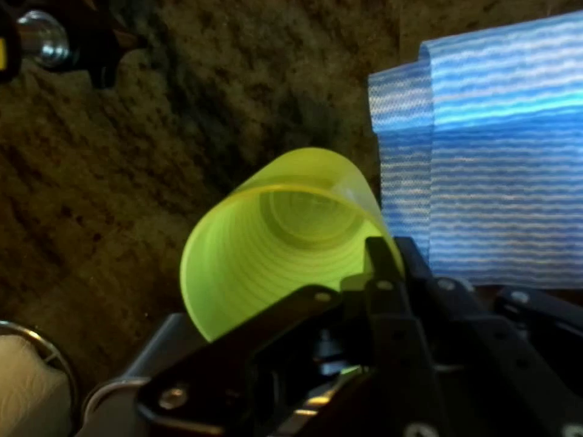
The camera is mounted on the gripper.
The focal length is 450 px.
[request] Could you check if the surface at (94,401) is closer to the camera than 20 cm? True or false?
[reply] false
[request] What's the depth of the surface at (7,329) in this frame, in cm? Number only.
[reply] 42.0
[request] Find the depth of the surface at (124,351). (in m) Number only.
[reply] 0.403
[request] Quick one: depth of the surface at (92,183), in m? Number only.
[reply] 0.344
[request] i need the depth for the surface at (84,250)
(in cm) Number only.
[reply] 36.9
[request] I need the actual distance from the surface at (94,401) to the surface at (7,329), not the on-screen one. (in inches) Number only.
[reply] 9.1
